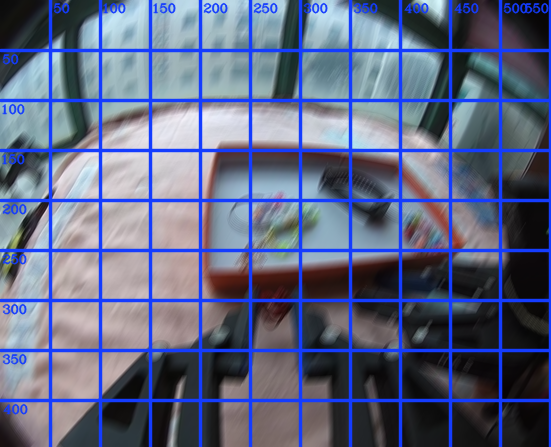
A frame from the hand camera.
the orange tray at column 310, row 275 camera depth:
15.8 cm
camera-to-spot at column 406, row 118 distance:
60.2 cm
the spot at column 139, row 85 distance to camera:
35.9 cm
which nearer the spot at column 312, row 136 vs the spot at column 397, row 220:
the spot at column 397, row 220
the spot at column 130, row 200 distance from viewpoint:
21.4 cm
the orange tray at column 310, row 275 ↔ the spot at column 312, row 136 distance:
32.6 cm
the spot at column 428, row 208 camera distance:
25.5 cm
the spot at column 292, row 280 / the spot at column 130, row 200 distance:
21.5 cm
